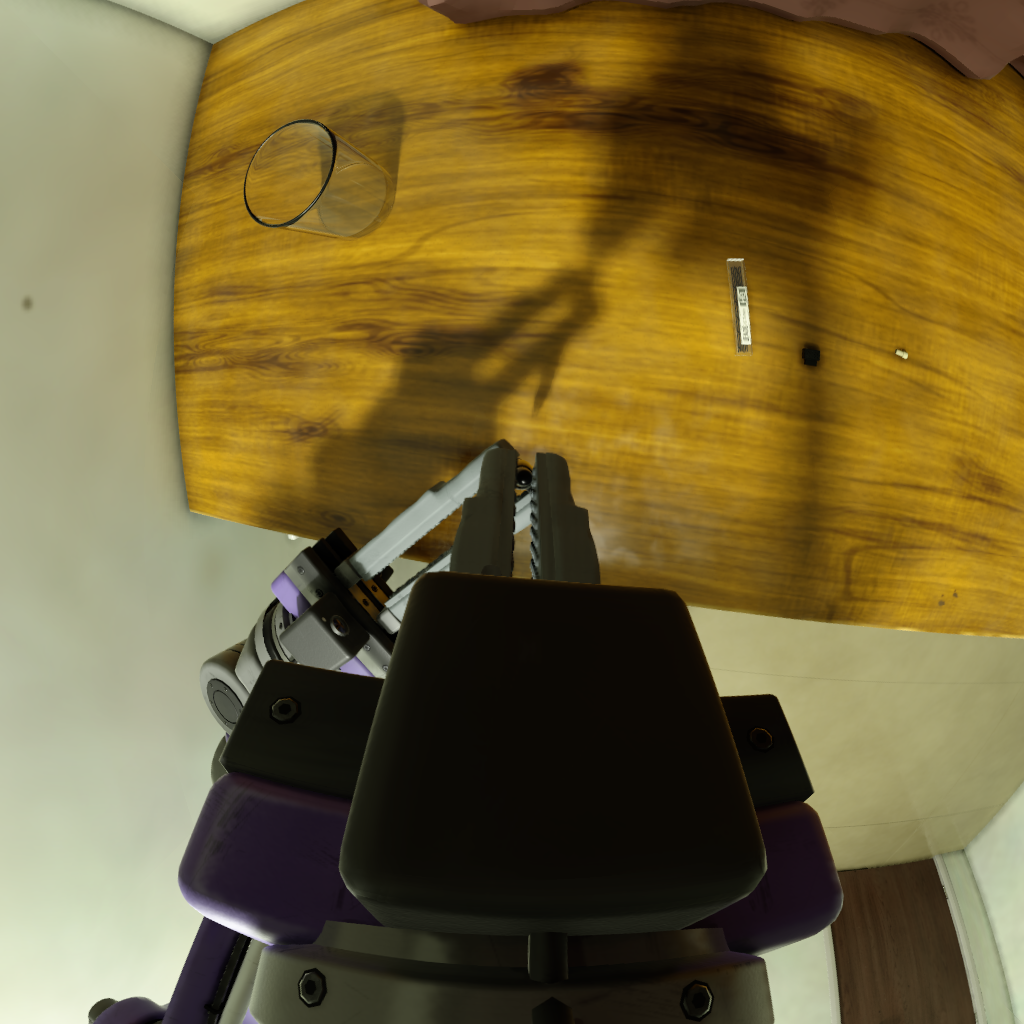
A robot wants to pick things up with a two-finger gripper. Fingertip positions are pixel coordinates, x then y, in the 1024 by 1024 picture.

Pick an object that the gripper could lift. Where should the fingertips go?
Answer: [[285, 238], [343, 128]]

